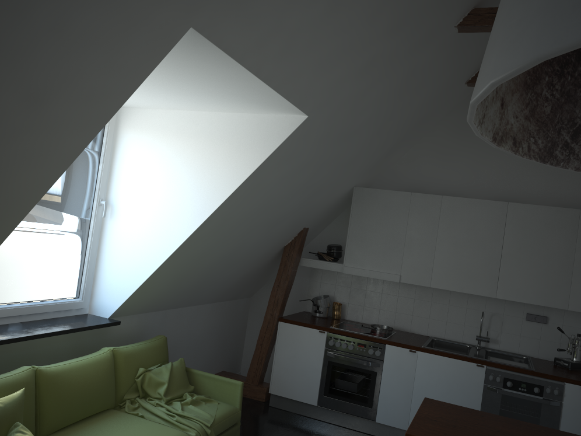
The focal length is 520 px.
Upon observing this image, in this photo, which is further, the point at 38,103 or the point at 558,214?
the point at 558,214

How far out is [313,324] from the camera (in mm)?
5196

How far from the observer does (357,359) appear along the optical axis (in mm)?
4963

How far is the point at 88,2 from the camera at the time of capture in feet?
5.76

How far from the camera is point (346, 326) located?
5307 mm

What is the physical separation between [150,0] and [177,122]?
1980mm

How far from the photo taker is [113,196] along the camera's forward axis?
4.03m

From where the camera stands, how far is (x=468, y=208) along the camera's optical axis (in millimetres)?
4960

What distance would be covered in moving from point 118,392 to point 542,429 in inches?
106

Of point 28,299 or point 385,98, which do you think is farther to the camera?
point 28,299

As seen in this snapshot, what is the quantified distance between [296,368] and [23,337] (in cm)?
276

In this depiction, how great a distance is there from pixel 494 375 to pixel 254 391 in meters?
2.42

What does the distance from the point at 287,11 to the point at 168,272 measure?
90.0 inches

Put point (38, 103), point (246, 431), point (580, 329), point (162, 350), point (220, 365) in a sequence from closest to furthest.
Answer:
point (38, 103) < point (162, 350) < point (246, 431) < point (580, 329) < point (220, 365)

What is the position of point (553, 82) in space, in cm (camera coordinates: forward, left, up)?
(73, -37, 19)

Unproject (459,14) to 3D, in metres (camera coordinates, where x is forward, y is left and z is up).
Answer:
(3.76, -1.23, 1.48)

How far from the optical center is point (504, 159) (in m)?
5.30

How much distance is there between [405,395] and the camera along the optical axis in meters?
4.77

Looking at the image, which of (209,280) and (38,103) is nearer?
(38,103)

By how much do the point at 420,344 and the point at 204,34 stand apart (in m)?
3.72

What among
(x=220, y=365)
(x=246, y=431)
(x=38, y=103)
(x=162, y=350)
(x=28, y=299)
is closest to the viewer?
(x=38, y=103)

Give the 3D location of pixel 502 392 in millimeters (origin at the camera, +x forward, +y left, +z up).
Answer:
(4425, -1817, -1495)

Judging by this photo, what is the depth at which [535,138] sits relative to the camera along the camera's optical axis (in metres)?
0.73
